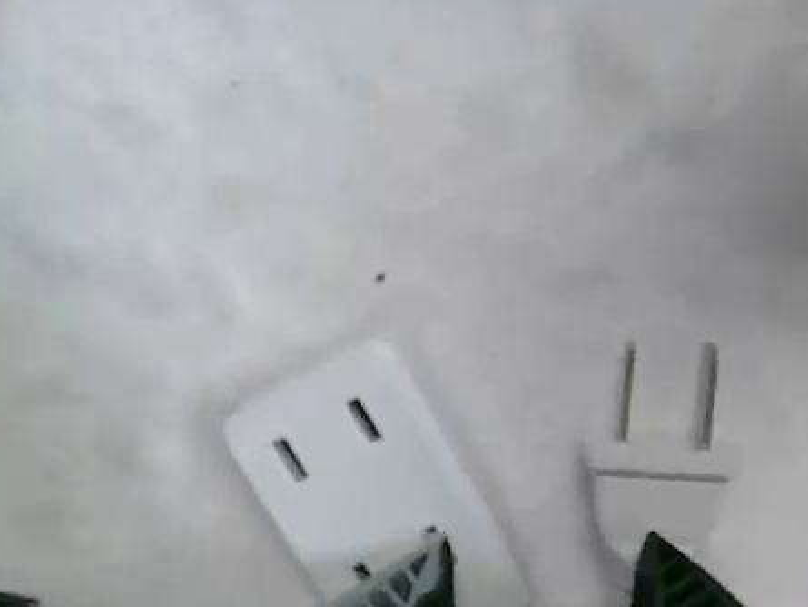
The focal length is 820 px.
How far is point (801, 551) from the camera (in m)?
0.134
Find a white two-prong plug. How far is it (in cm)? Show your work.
Position in the image: (652, 486)
Edges: (591, 473), (729, 451)
Apparent size = sqrt((729 - 591)**2 + (473 - 451)**2) = 140 px
Real size ~ 2.2 cm
Depth = focal length * real size / apparent size = 820 * 2.2 / 140 = 12.9 cm
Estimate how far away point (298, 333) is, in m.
0.126
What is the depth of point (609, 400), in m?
0.127
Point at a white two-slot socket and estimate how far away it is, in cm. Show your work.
Position in the image: (342, 449)
Edges: (308, 569), (468, 476)
Apparent size = sqrt((468 - 308)**2 + (569 - 476)**2) = 185 px
Real size ~ 3.2 cm
Depth = focal length * real size / apparent size = 820 * 3.2 / 185 = 14.2 cm
